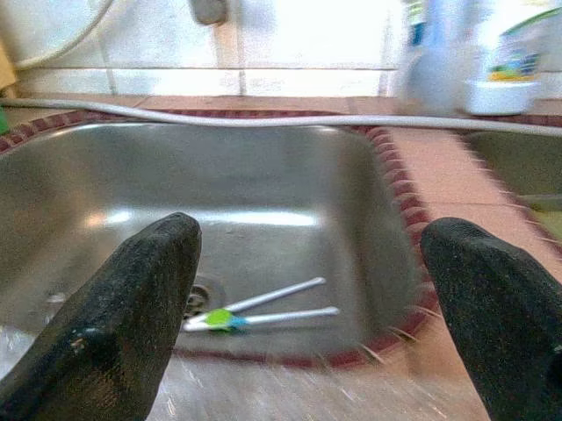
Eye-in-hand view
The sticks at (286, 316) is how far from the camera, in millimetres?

367 mm

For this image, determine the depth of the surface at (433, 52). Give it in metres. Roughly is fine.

0.36 m

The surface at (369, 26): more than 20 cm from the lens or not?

Yes

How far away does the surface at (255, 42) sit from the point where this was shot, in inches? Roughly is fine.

18 in

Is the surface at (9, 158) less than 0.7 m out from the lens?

Yes

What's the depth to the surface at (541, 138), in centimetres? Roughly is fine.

39 cm

